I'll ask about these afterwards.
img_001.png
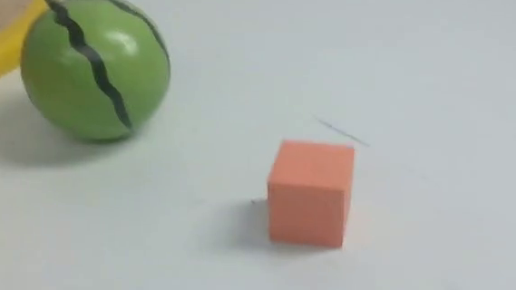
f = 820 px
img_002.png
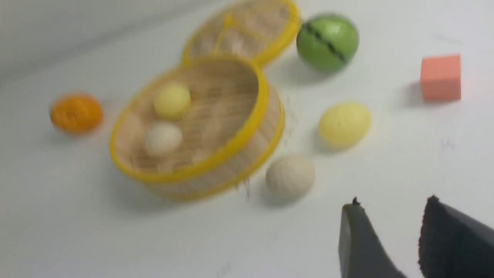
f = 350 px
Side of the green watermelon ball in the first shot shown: left.
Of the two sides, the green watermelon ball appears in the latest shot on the right.
